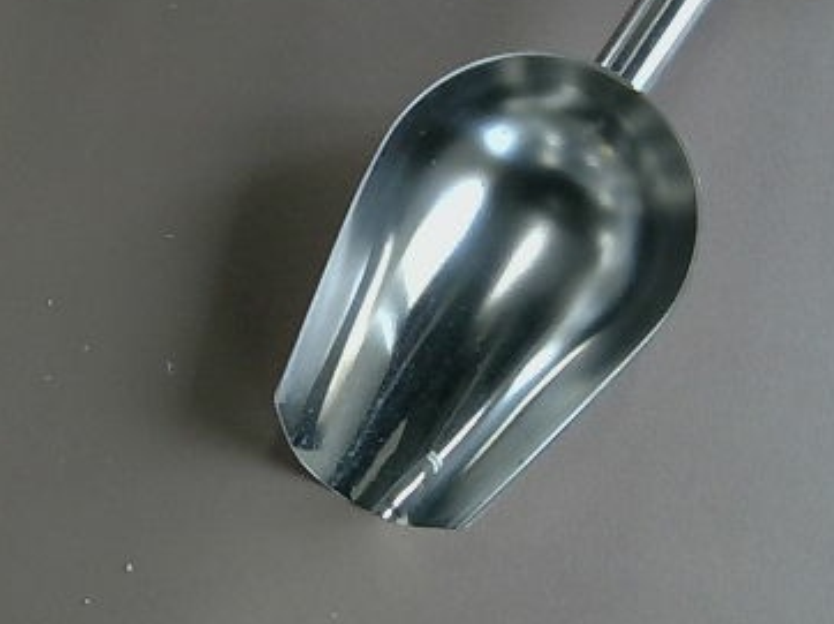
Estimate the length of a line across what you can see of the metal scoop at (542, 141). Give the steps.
True size ≈ 8.6 cm
Opposite edges: (431, 86), (695, 218)
Apparent size = √((695 - 431)² + (218 - 86)²) = 295 px
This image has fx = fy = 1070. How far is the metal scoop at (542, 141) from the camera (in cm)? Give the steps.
Depth = focal length × true size / apparent size = 1070 × 8.6 / 295 = 31.2 cm
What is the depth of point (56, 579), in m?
0.332
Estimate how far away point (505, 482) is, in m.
0.319
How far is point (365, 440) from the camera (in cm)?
32.6
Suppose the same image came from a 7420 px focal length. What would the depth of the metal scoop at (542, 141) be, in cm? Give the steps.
Depth = focal length × true size / apparent size = 7420 × 8.6 / 295 = 216.3 cm
